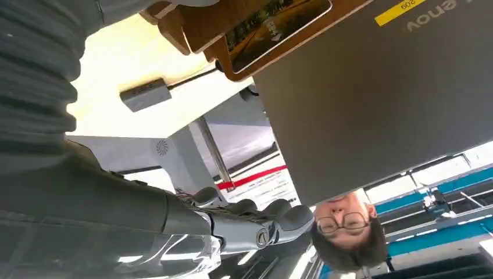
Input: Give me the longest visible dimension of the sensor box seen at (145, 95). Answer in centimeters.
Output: Maybe 6.9 centimeters.
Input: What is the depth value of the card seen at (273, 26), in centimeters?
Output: I'd estimate 13.4 centimeters.
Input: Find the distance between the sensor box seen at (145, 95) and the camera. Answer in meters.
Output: I'd estimate 0.391 meters.
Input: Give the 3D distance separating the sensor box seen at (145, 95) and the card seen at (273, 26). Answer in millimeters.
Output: I get 311 millimeters.
